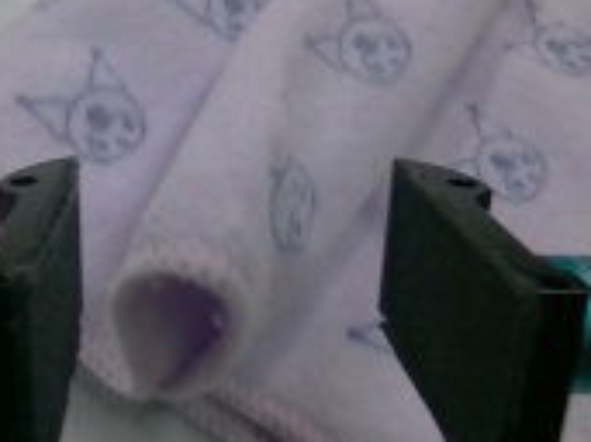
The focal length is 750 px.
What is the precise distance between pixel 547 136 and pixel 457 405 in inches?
5.75

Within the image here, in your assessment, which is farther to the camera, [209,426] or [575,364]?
[209,426]

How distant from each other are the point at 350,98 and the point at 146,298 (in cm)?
8.0

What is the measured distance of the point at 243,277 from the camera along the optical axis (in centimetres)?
12.0

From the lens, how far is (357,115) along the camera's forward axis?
0.571 feet

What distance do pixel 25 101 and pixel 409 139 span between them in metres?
0.092

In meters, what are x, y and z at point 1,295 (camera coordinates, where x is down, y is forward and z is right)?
(0.007, 0.070, -0.028)

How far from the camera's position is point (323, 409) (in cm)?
16.1

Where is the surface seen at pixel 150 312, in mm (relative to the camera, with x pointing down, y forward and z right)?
(15, 119, -23)

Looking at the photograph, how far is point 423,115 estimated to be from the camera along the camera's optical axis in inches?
7.59

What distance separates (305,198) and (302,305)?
0.029 m

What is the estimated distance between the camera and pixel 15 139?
0.153m

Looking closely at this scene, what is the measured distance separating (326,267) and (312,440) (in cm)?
4.0

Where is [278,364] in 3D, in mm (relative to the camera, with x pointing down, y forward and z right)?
(31, 164, -4)

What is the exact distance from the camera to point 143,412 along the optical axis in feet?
0.499

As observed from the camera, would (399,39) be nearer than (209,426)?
No

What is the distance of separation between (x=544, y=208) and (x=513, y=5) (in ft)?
0.257

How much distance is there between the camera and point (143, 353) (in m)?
0.123

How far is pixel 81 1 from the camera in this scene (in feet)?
0.574

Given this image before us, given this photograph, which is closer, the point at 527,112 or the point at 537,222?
the point at 537,222

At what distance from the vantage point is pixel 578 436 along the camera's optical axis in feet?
0.551

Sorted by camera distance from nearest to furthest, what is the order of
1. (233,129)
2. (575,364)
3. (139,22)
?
1. (575,364)
2. (233,129)
3. (139,22)

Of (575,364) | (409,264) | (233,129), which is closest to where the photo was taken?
(575,364)
